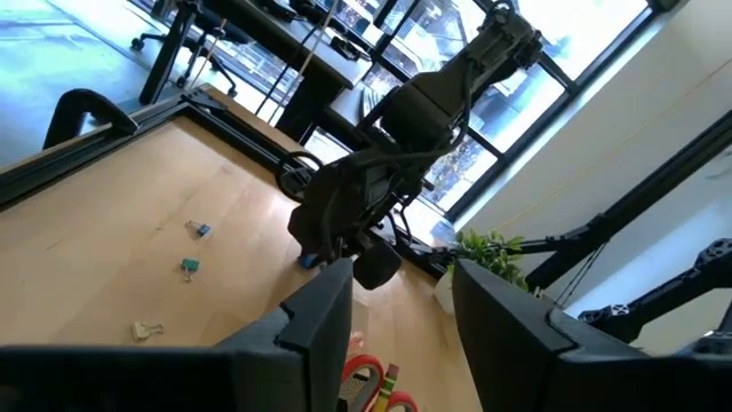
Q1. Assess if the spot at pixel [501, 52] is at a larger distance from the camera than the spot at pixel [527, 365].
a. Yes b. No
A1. a.

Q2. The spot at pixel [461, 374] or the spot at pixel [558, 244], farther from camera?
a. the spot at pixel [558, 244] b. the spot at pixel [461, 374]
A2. a.

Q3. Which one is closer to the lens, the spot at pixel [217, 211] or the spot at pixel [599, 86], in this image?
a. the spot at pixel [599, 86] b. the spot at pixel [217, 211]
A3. b.

